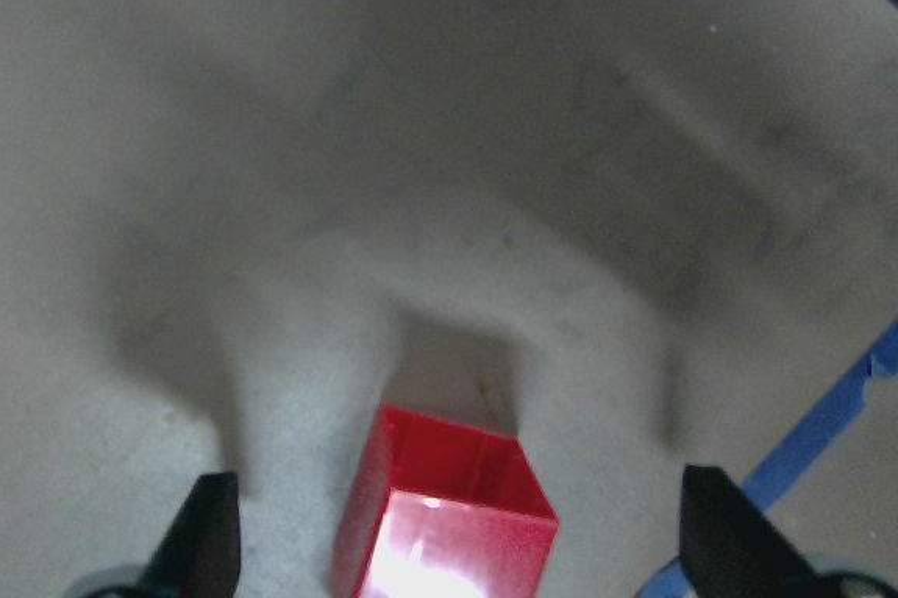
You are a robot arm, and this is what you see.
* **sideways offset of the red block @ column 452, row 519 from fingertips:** 0.3 cm left
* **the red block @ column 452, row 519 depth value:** 12.1 cm
